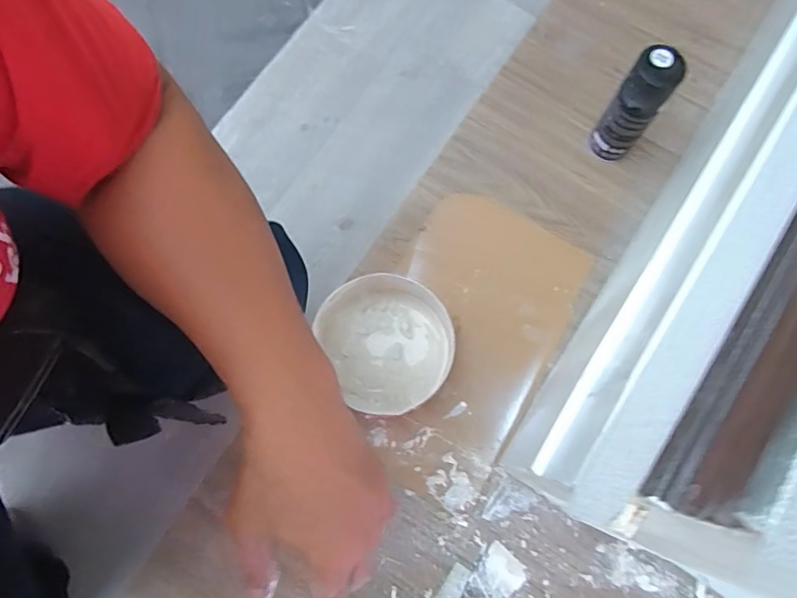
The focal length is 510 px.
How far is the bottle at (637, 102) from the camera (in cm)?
70.6
